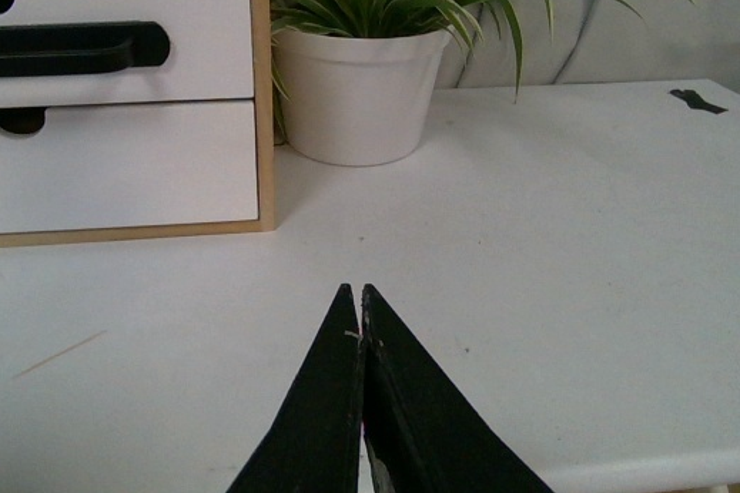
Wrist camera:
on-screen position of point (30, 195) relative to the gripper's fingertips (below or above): Above.
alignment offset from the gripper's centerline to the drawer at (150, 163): Left: 11.4 cm / down: 13.3 cm.
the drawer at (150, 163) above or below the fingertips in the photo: Above.
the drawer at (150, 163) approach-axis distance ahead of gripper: 28.3 cm.
